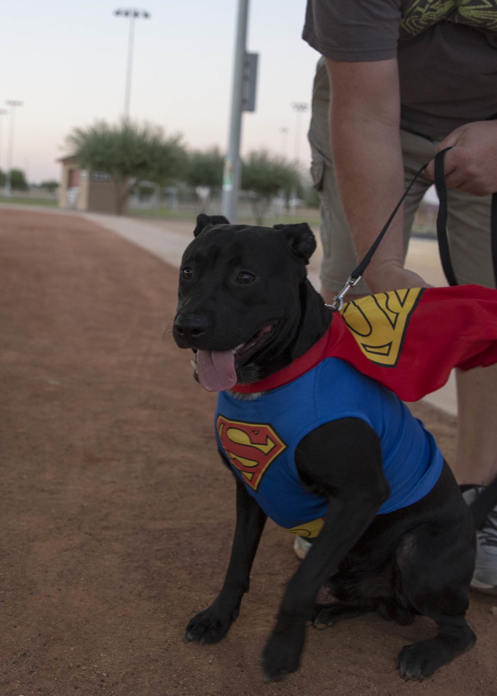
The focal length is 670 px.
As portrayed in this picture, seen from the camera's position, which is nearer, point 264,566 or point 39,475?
point 264,566

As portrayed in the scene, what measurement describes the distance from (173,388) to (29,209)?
3024cm

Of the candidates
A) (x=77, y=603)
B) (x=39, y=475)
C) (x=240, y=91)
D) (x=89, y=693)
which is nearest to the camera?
(x=89, y=693)

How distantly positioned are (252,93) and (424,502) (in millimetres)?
11884

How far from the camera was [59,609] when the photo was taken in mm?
2387

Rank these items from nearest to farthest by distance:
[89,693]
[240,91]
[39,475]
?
[89,693] → [39,475] → [240,91]

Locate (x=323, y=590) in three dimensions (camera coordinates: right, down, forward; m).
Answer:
(0.32, 1.04, 2.88)

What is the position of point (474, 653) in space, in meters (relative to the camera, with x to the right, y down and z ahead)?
(0.83, 1.12, 2.44)

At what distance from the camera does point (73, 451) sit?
3908mm

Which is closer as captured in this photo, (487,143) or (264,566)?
(487,143)

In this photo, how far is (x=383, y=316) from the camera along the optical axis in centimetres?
229

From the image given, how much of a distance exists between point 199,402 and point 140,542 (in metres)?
2.30

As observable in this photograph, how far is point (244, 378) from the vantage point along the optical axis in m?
2.16

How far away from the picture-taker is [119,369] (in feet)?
19.6

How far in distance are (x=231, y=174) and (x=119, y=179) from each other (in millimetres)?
31996

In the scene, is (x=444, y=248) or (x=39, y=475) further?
(x=39, y=475)

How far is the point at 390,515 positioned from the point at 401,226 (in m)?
1.18

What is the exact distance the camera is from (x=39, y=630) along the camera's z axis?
2.24 m

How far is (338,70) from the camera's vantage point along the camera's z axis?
2.57m

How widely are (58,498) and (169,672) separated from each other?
1363mm

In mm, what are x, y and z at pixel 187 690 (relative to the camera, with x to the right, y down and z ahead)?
(-188, 1046, 2045)

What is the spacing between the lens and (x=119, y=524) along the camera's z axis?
3094mm

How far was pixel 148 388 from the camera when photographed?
18.0 feet
